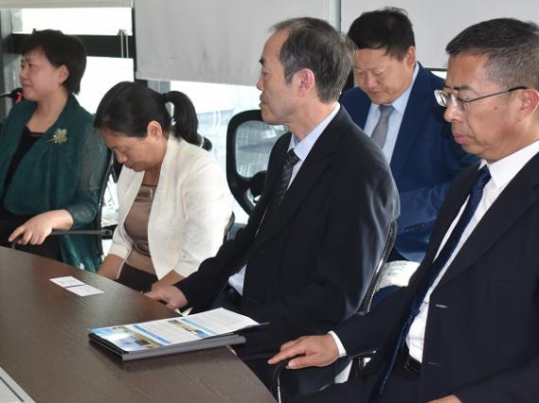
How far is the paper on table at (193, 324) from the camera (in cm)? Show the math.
Opposite edges: (128, 328), (259, 324)
Actual size ~ 29.0 cm
Size in the image = sqrt((259 - 128)**2 + (328 - 324)**2) = 131 px
Focal length ~ 980 px
Distance from the camera = focal length * actual size / size in the image = 980 * 29.0 / 131 = 216.9 cm
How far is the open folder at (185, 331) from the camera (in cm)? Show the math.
Opposite edges: (99, 345), (256, 321)
Actual size ~ 34.1 cm
Size in the image = sqrt((256 - 99)**2 + (345 - 321)**2) = 159 px
Distance from the camera = focal length * actual size / size in the image = 980 * 34.1 / 159 = 210.2 cm
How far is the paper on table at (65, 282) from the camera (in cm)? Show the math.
Opposite edges: (49, 279), (84, 284)
Actual size ~ 9.5 cm
Size in the image = sqrt((84 - 49)**2 + (284 - 279)**2) = 35 px
Distance from the camera = focal length * actual size / size in the image = 980 * 9.5 / 35 = 266.0 cm
